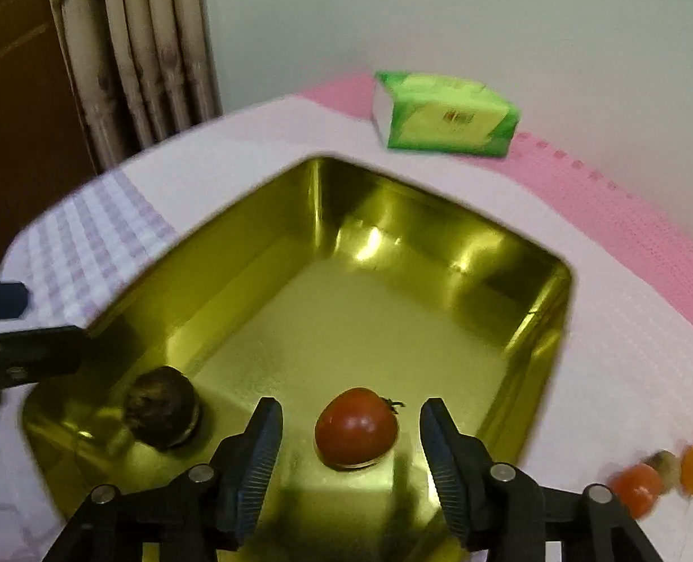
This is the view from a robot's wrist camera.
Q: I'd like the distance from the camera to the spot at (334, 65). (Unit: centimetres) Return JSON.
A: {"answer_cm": 55.8}
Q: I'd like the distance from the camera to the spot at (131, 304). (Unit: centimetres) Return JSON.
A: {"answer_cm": 14.3}
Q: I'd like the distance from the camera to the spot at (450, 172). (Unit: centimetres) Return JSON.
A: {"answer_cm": 29.2}
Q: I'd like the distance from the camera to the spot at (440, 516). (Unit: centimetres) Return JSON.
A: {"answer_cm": 11.8}
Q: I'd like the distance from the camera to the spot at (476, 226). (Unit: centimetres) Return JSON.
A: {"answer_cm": 17.9}
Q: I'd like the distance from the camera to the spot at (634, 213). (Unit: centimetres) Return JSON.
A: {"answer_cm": 27.9}
